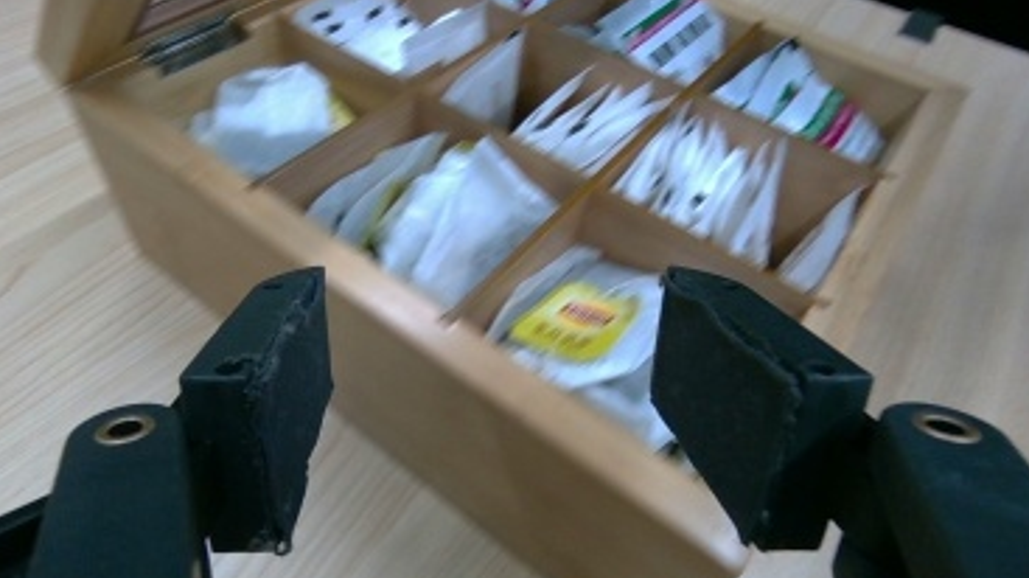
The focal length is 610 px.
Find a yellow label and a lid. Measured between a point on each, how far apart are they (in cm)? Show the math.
Yellow label: at (573, 326), depth ≈ 16.2 cm
Lid: at (99, 26), depth ≈ 16.6 cm
Gap in the image plane ≈ 15.3 cm
Depth gap = 16.6 − 16.2 = 0.4 cm
Total distance = √(gap in the image plane² + depth gap²) = √(15.3² + 0.4²) = 15.3 cm
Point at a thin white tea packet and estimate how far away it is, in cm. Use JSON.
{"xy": [270, 116], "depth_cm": 20.9}
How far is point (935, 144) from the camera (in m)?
0.20
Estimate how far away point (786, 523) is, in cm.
7.1
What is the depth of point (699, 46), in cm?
24.8
